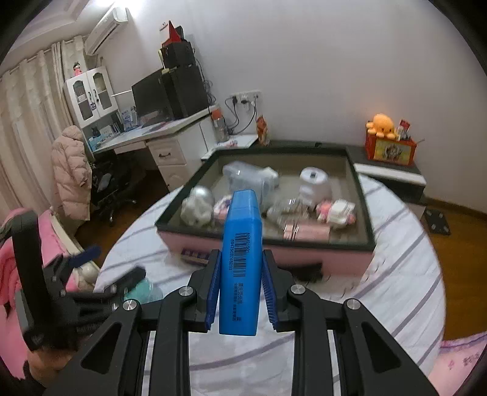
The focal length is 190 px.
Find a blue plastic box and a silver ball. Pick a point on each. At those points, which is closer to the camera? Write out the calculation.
Blue plastic box: pixel (242, 244), depth: about 11.1 cm
Silver ball: pixel (203, 193), depth: about 30.0 cm
Depths: 11.1 < 30.0
Closer: blue plastic box
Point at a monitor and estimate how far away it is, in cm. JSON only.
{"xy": [152, 94], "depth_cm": 127.4}
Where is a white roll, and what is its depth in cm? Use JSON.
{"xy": [315, 183], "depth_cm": 25.1}
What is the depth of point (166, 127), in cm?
105.1
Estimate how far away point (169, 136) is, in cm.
105.2
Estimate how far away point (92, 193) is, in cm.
144.9
